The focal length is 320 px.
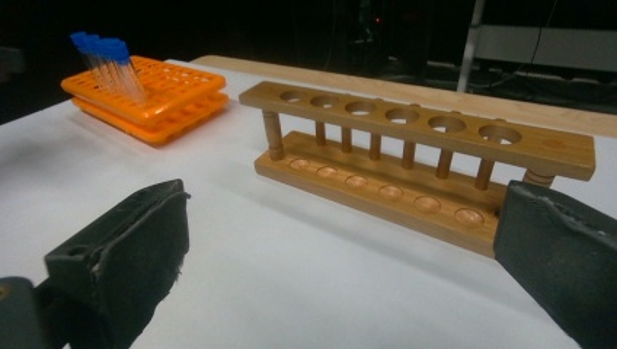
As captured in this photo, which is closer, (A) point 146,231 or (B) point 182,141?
(A) point 146,231

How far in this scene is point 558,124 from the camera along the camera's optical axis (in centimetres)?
37.4

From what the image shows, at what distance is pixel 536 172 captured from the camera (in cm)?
17.5

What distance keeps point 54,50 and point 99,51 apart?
90.6 centimetres

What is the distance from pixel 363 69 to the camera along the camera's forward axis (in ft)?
6.326

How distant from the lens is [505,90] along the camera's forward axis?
1.735m

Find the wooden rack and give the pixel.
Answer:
(415, 159)

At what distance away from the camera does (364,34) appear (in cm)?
188.1

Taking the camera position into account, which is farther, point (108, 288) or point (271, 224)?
point (271, 224)

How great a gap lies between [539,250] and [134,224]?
90 millimetres

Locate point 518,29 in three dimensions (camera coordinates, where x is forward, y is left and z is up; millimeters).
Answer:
(1387, -932, 638)

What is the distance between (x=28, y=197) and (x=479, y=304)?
16.53 inches

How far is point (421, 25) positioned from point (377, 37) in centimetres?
40.7

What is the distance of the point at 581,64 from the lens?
4.413ft

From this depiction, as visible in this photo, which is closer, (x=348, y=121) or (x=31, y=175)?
(x=348, y=121)

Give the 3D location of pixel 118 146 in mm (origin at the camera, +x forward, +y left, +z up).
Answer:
(393, 236, 35)

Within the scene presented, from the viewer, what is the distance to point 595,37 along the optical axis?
4.155ft

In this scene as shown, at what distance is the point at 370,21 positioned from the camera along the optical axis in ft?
6.455
